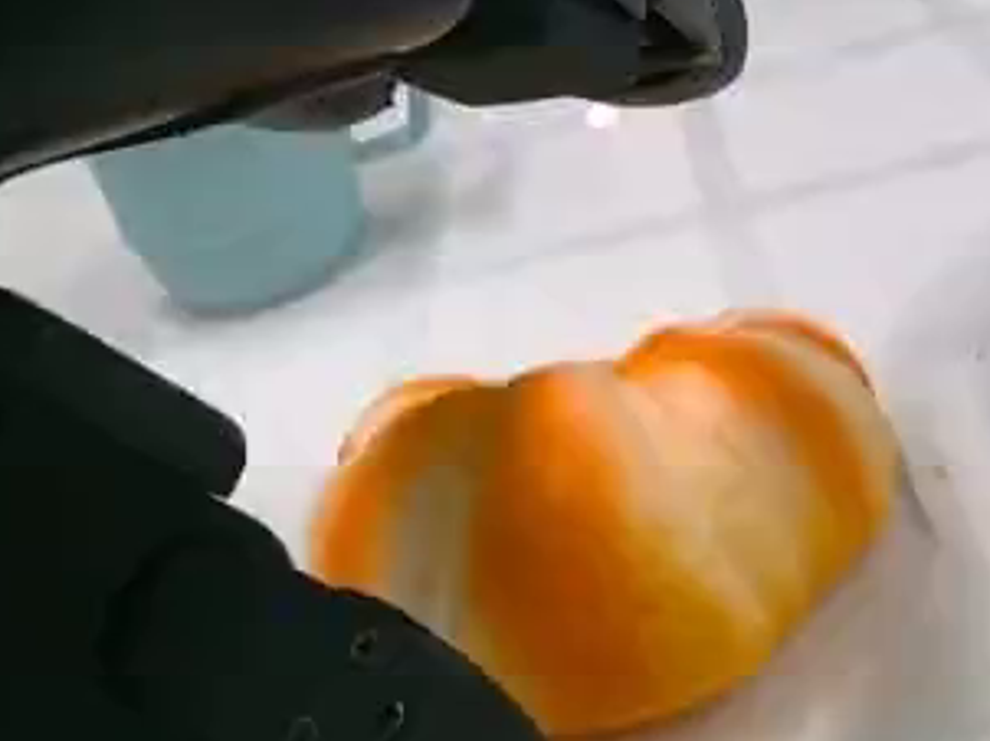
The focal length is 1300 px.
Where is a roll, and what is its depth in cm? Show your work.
Location: (614, 519)
Opposite edges: (572, 361), (651, 729)
Apparent size = √((651 − 572)² + (729 − 361)²) = 376 px
Actual size ≈ 5.7 cm
Distance = focal length × actual size / apparent size = 1300 × 5.7 / 376 = 19.7 cm
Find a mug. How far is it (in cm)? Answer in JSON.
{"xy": [237, 214], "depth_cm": 36.8}
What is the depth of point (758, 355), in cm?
20.9
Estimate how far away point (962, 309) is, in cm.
28.3
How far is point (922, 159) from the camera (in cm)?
34.6
